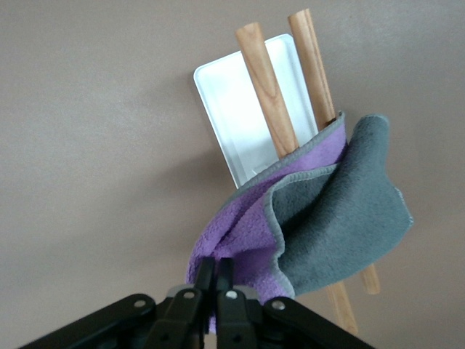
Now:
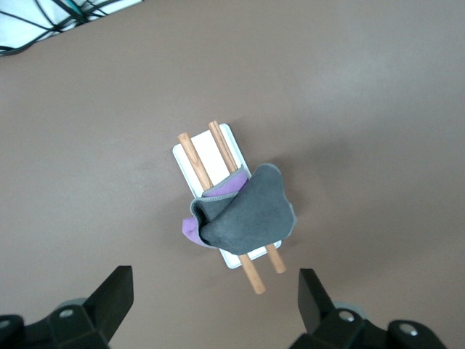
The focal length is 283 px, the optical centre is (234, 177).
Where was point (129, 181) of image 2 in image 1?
[115, 125]
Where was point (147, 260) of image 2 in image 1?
[143, 252]
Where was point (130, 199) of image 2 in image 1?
[116, 156]
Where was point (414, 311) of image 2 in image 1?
out of view
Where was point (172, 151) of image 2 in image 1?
[193, 77]
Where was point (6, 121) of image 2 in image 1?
out of view
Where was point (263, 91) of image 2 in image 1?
out of view
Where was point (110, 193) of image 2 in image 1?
[81, 143]
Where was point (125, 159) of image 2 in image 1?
[106, 85]
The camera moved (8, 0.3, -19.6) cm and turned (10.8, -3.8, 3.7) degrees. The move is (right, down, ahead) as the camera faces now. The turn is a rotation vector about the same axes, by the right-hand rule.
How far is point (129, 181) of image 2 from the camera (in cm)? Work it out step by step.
Match in image 1: (115, 125)
Lens distortion: small
Corrected for the turn = (115, 125) rotated by (-10.8, 3.8, -3.7) degrees = (137, 186)
Shift in x = 137 − 129 = 8 px, too small to triangulate
Estimated depth ≈ 48.7 cm
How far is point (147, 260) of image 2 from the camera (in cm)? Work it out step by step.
Match in image 1: (143, 252)
Lens distortion: small
Corrected for the turn = (143, 252) rotated by (-10.8, 3.8, -3.7) degrees = (165, 316)
Shift in y = 316 − 260 = 56 px
Pixels from centre = 316 − 177 = 139 px
Depth = (focal length × move down − pixels from centre × move ahead) ÷ shift = (283 × 0.3 − 139 × (-19.6)) ÷ 56 = (84.9 − (-2724.4)) ÷ 56 = 2809.3 ÷ 56 = 50.2 cm
